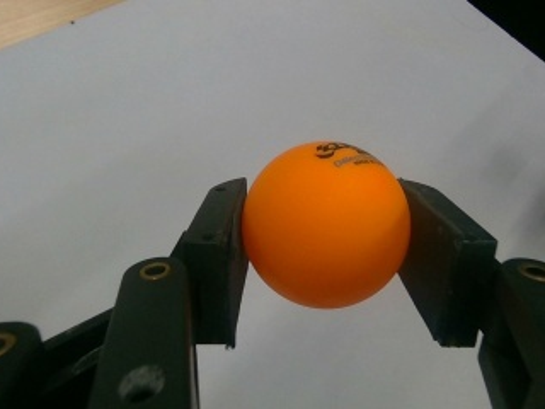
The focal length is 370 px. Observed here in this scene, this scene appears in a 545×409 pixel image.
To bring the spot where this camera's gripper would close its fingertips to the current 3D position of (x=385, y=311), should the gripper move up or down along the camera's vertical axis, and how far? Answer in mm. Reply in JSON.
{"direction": "down", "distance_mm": 72}

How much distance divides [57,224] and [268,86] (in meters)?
0.19

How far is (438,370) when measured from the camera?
0.24 m

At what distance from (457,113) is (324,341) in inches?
10.20

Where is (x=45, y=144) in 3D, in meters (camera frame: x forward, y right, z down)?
(0.246, -0.150, -0.040)

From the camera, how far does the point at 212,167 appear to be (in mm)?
267

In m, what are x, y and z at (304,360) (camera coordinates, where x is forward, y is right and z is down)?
(0.227, 0.020, 0.096)

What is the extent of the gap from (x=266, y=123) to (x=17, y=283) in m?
0.20

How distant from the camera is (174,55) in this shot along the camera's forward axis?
0.987 ft

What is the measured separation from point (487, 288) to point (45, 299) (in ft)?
0.73

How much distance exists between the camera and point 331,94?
324 millimetres

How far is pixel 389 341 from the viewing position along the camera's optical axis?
24.4 centimetres

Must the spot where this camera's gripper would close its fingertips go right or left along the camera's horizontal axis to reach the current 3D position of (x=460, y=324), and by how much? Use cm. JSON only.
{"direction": "right", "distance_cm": 2.3}

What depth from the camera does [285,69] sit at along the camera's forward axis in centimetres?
32.3

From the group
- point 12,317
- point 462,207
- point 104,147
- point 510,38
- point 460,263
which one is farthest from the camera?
point 510,38

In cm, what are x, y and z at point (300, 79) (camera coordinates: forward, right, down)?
(32.2, 2.5, -10.9)

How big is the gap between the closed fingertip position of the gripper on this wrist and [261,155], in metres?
0.17

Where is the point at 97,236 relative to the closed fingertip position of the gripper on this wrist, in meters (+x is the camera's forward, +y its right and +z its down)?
(0.119, -0.120, 0.017)

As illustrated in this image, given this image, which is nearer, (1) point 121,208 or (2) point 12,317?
(2) point 12,317

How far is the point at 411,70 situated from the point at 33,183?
33.7cm

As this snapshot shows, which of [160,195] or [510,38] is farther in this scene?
[510,38]

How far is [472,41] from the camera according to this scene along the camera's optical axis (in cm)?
40.7

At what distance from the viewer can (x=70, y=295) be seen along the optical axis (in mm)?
213

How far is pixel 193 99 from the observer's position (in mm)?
287

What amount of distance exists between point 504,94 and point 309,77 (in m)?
0.22

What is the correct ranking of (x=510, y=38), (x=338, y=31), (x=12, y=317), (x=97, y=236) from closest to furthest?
(x=12, y=317)
(x=97, y=236)
(x=338, y=31)
(x=510, y=38)

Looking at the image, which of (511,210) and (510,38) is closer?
(511,210)
